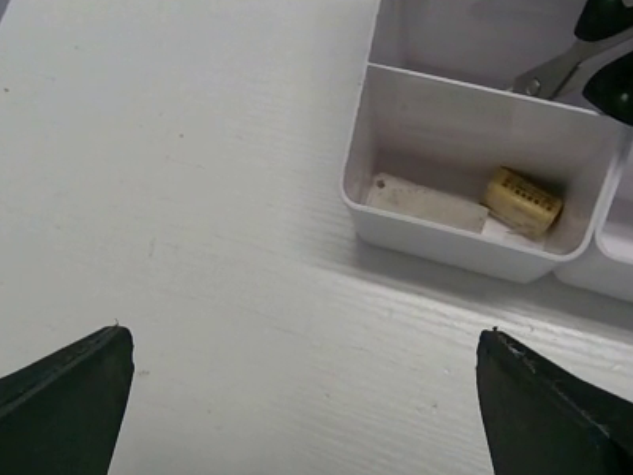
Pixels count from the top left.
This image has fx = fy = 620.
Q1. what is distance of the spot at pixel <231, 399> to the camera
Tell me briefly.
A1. Depth: 30.0 centimetres.

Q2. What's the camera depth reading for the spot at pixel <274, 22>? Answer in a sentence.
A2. That's 34.3 centimetres.

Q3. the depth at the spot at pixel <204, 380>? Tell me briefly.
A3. Maybe 30.4 centimetres.

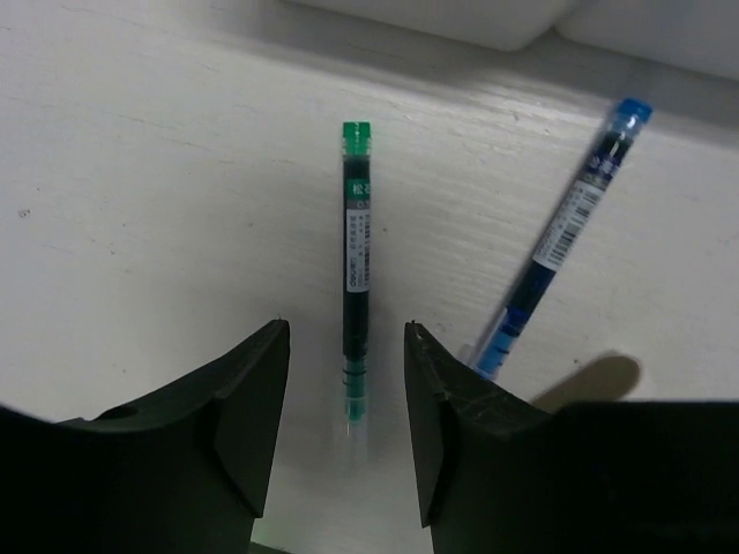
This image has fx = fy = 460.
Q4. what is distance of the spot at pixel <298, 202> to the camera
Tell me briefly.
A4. Depth: 16.7 centimetres.

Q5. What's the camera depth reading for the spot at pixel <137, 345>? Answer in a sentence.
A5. That's 19.2 centimetres.

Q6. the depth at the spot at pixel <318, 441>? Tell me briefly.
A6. Maybe 19.6 centimetres.

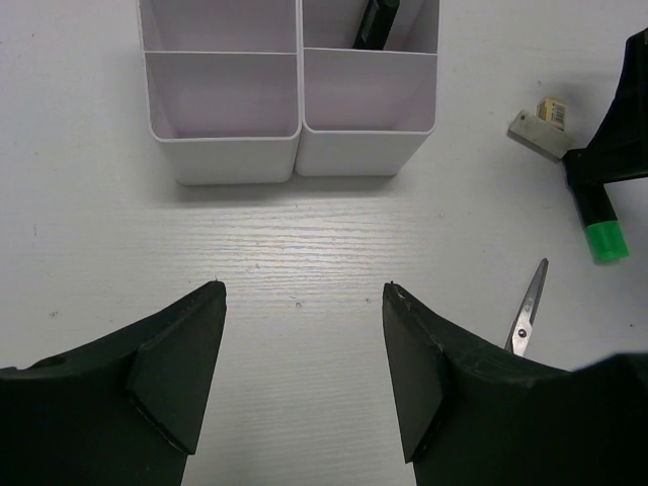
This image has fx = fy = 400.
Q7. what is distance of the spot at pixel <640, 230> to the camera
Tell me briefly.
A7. Depth: 36.1 centimetres.

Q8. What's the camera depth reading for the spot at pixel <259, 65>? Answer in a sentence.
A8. That's 25.2 centimetres.

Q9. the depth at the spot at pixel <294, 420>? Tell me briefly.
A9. Maybe 27.8 centimetres.

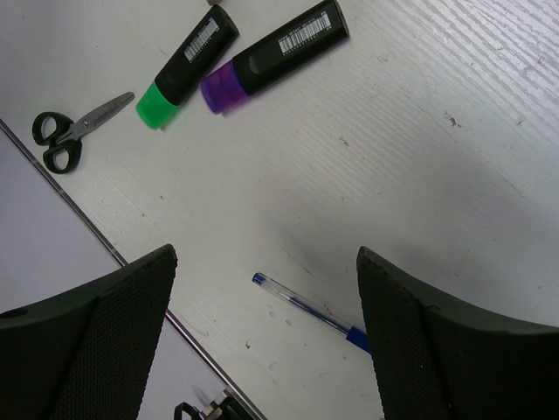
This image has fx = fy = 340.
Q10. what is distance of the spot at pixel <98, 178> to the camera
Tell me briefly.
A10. Depth: 35.0 centimetres.

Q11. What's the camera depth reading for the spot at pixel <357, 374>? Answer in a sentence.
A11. That's 26.2 centimetres.

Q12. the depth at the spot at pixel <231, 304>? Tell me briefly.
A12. Maybe 30.7 centimetres.

